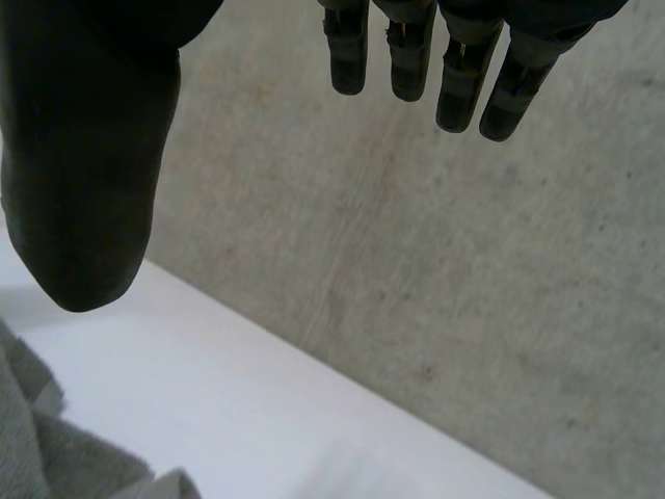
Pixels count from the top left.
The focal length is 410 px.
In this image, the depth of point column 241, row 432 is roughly 47.3 centimetres.
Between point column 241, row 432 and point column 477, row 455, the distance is 35.5 centimetres.
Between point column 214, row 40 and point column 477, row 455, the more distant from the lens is point column 214, row 40.
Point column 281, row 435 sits 49.4 centimetres from the camera.
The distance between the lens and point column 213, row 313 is 73.7 centimetres.
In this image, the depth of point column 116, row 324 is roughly 59.6 centimetres.
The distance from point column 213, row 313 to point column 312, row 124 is 38.0 centimetres.
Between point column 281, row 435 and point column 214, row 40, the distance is 72.9 centimetres.
